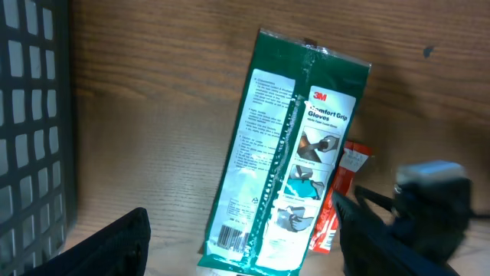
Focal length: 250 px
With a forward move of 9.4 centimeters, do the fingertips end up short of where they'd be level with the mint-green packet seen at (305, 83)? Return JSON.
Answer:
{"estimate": true}
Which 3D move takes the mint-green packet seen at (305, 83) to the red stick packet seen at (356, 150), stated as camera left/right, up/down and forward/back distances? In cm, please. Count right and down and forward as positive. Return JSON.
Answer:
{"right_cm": 7.0, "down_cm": 8.0, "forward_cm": 2.2}
